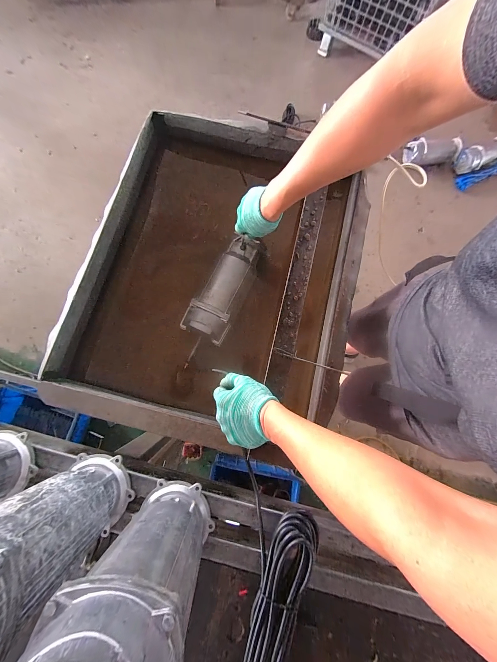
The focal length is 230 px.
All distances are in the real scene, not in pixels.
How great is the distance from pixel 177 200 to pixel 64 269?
3.836 feet

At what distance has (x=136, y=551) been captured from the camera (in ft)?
0.84

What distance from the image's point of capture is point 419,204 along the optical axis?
4.888ft

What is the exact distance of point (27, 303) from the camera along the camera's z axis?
4.403 ft

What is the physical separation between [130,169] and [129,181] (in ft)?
0.09

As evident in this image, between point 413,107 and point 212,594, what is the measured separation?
759mm

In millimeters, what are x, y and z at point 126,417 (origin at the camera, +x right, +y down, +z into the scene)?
(-236, 168, 453)

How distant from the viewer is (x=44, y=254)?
142.2 centimetres

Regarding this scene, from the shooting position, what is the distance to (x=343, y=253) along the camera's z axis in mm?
549

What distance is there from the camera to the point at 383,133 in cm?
29.0

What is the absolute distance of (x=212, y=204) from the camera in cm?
72.5

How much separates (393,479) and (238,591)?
0.41 metres

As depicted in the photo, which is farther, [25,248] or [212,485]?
[25,248]

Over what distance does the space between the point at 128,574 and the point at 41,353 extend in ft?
4.82

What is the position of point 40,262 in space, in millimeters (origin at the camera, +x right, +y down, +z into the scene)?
(-1251, -412, 1415)

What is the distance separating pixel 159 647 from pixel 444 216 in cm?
211.4

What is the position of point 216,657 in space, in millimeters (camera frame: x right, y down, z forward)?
(-56, 565, 407)

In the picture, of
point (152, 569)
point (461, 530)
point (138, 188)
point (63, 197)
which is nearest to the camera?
point (461, 530)

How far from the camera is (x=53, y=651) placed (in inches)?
6.55

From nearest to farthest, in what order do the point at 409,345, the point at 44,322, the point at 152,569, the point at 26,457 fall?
the point at 152,569, the point at 409,345, the point at 26,457, the point at 44,322

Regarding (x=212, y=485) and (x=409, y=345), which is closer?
(x=409, y=345)

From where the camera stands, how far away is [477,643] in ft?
0.43

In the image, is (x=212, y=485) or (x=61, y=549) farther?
(x=212, y=485)
